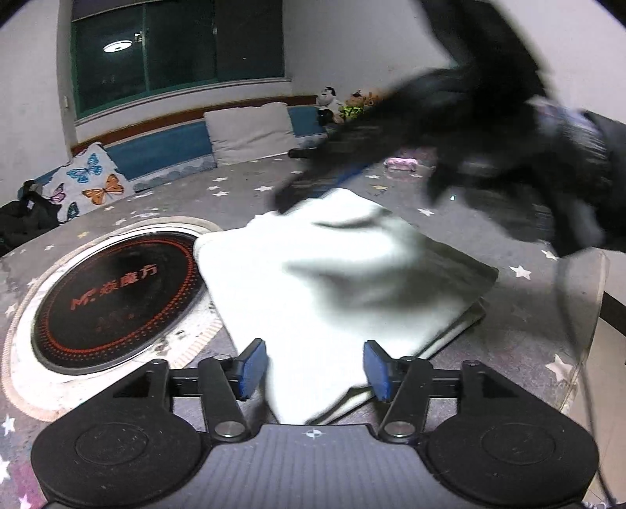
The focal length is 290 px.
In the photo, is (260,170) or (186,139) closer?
(260,170)

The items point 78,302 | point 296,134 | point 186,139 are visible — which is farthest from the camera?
point 296,134

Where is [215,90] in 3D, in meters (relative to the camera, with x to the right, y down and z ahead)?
(-0.884, -1.625, 2.075)

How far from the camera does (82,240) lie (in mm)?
348

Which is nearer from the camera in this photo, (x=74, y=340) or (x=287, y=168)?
(x=74, y=340)

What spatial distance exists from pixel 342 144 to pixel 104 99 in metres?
2.762

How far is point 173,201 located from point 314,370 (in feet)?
1.344

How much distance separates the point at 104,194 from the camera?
3.920ft

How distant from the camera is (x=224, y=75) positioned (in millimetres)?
2160

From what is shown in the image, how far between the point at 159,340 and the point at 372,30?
224.8cm

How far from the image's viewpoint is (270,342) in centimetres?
17.3

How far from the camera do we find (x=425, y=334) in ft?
0.565

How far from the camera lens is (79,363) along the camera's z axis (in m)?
0.173

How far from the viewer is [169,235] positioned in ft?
1.133

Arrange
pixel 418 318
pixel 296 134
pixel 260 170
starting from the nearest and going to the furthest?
pixel 418 318 < pixel 260 170 < pixel 296 134

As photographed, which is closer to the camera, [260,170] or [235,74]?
[260,170]

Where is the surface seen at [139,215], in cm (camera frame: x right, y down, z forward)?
(-28.3, -9.5, 39.9)

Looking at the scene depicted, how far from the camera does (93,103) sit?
159.3 cm

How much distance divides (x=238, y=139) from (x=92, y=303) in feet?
5.585

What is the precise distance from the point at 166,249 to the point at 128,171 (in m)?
1.606

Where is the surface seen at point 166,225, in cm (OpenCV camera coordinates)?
(-21.0, -7.0, 36.8)

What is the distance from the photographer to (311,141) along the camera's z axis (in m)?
2.042

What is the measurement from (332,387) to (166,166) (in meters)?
1.889
